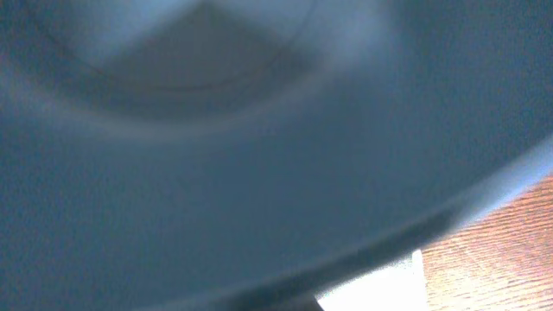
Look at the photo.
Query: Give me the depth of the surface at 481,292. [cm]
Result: About 13.3 cm from the camera.
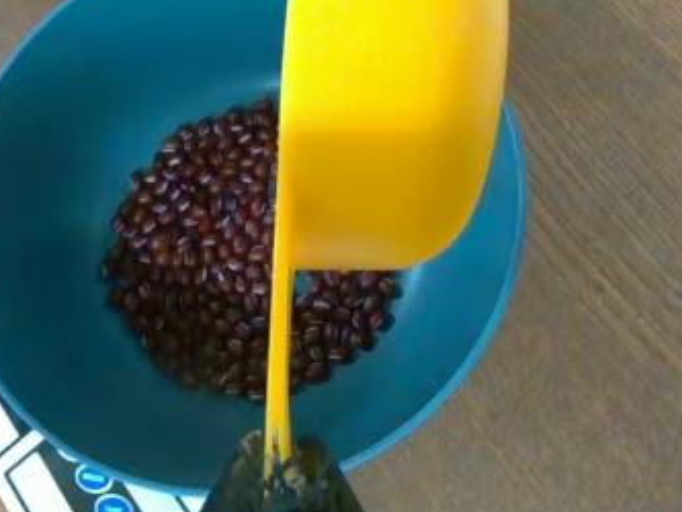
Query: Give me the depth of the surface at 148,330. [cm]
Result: About 24.1 cm from the camera.
